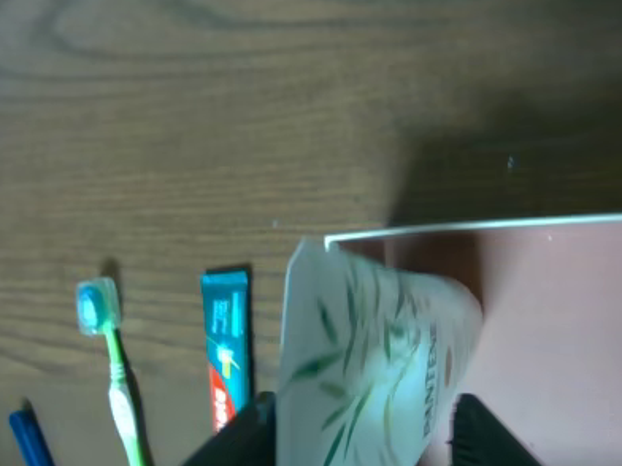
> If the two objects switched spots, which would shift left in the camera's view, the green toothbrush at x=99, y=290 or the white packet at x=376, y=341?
the white packet
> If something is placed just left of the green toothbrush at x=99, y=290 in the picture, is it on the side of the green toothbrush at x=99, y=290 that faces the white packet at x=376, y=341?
no
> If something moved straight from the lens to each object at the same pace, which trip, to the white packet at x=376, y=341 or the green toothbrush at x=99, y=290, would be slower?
the green toothbrush
